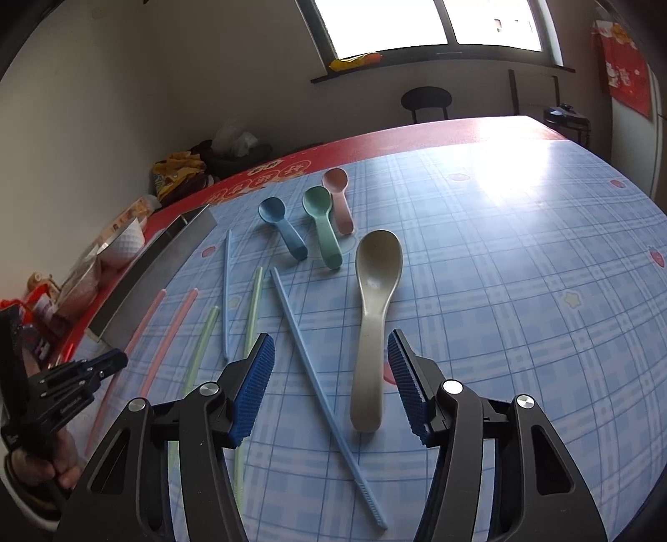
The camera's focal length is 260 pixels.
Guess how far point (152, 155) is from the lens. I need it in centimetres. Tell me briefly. The camera sees point (152, 155) at a depth of 93.1 cm.
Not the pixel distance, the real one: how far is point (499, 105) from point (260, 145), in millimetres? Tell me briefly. Straight-line distance, point (499, 105) to point (260, 145): 1264 mm.
